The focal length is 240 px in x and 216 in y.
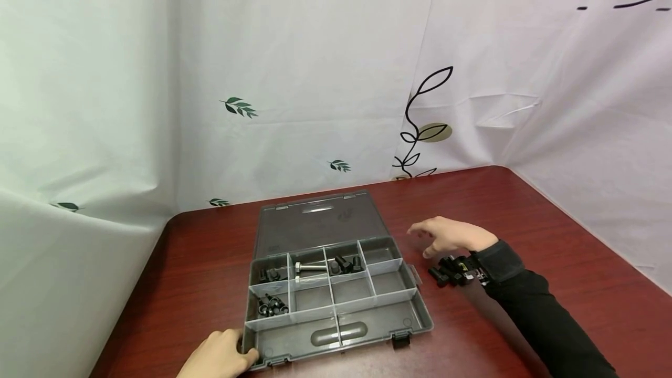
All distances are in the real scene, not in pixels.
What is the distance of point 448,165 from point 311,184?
1.330ft

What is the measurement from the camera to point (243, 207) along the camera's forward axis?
0.676 metres

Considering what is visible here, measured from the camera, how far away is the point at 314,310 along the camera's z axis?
421 mm

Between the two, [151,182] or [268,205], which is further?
[268,205]

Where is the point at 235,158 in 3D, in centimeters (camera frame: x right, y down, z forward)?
(-24.9, -8.3, 57.1)

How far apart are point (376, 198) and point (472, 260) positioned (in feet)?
1.143

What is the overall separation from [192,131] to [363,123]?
36.9 cm

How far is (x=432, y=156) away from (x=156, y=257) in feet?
2.463

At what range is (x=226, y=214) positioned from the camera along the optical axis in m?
0.666

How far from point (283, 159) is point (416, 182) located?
401 mm

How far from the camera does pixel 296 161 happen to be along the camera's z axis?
61.0cm

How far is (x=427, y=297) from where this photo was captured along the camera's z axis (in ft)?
1.512

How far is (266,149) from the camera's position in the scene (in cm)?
56.7

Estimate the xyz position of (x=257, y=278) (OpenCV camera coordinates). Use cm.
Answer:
(-17.2, 20.2, 49.6)

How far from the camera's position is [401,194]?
0.708 m

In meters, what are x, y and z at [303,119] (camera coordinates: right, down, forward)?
(-0.081, -0.170, 0.524)

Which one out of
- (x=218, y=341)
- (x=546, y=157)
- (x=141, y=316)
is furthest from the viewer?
(x=546, y=157)

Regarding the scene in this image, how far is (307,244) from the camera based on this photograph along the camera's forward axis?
2.469 ft

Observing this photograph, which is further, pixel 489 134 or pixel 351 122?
pixel 489 134

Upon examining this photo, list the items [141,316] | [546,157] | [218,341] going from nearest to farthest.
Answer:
[218,341] → [141,316] → [546,157]

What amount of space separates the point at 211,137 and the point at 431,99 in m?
0.494

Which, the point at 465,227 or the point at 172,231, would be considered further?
the point at 172,231

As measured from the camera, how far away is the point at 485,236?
37.8 centimetres
